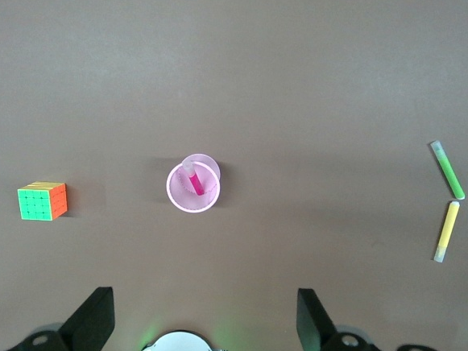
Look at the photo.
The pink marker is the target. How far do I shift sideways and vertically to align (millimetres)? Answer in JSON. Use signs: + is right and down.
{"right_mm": -51, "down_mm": -69}
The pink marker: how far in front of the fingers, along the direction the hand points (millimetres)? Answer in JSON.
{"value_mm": 351}
